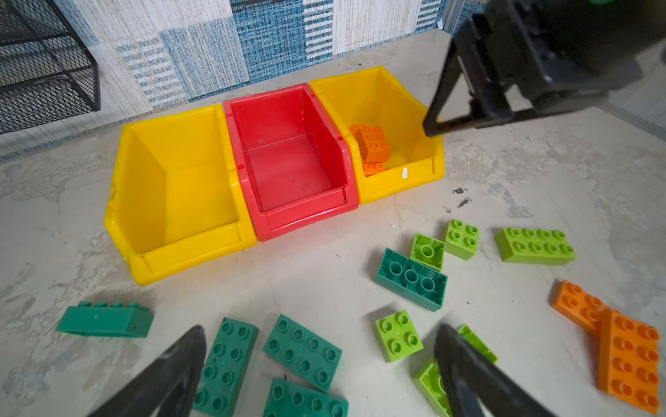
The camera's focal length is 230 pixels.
Relative to the gripper, the yellow bin seen at (x=177, y=220) is on the left.
Relative to the gripper, the orange lego seen at (x=581, y=307) is on the right.
Along where the gripper points, the separation between its tips and the yellow bin seen at (x=177, y=220) is 19.7 cm.
To land the fingertips on the teal brick seen at (x=308, y=355), translate the gripper 0.8 cm left, 11.2 cm down and 6.2 cm forward.
Along where the gripper points, the separation between its tips and the orange lego seen at (x=581, y=307) is 9.5 cm.
